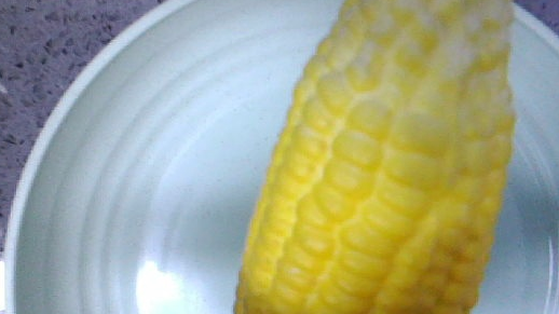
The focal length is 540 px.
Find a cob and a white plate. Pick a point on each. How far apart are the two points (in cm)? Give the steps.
Cob: pixel (370, 237), depth ≈ 8.2 cm
White plate: pixel (142, 178), depth ≈ 16.9 cm
Offset in the image plane ≈ 6.8 cm
Depth offset = 16.9 − 8.2 = 8.7 cm
Total distance = √(offset in the image plane² + depth offset²) = √(6.8² + 8.7²) = 11.0 cm
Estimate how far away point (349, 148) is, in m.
0.080
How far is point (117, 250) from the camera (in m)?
0.173
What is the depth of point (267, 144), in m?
0.175
